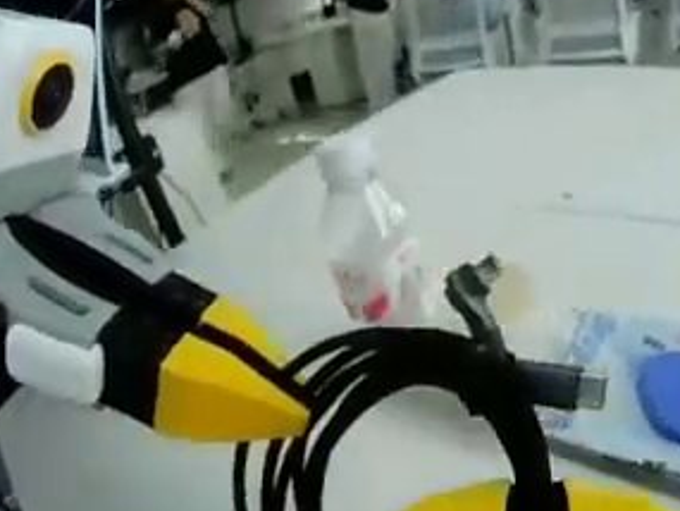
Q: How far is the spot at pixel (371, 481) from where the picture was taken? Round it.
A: 1 ft.
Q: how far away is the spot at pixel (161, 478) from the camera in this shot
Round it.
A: 1 ft.
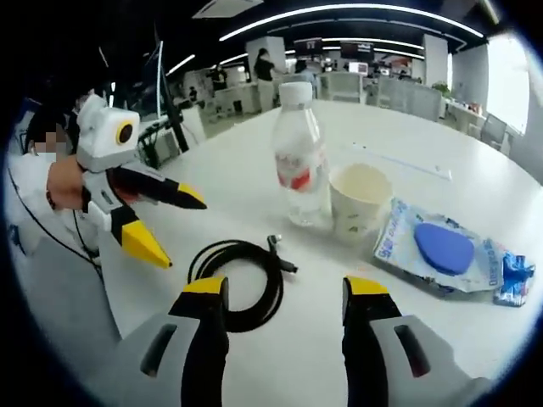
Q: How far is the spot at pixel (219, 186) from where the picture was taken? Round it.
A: 1 ft.
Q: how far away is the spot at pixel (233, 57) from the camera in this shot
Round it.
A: 13 ft.
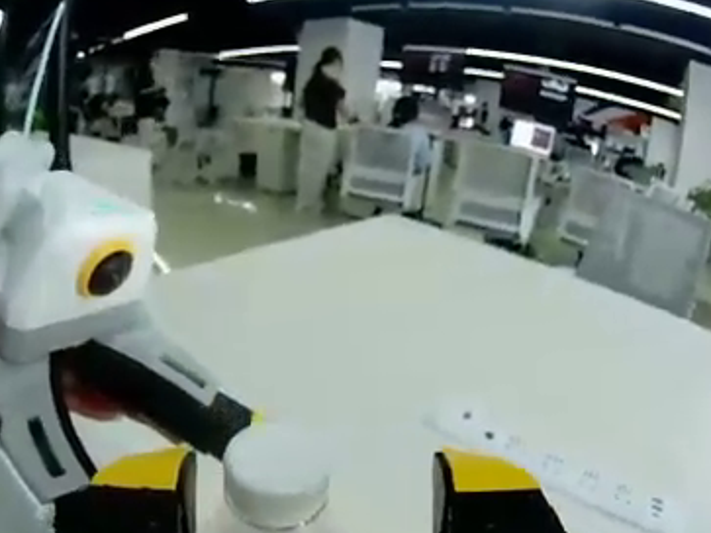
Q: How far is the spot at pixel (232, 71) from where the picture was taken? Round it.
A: 15 ft.
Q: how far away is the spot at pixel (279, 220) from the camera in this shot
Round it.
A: 11 ft.
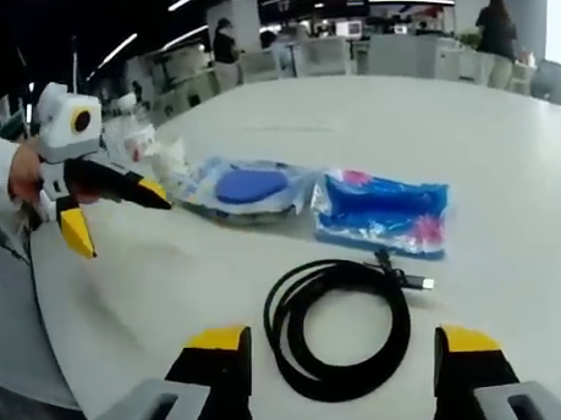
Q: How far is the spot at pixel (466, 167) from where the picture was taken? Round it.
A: 1 ft.
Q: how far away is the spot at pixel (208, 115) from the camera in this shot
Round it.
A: 3 ft.
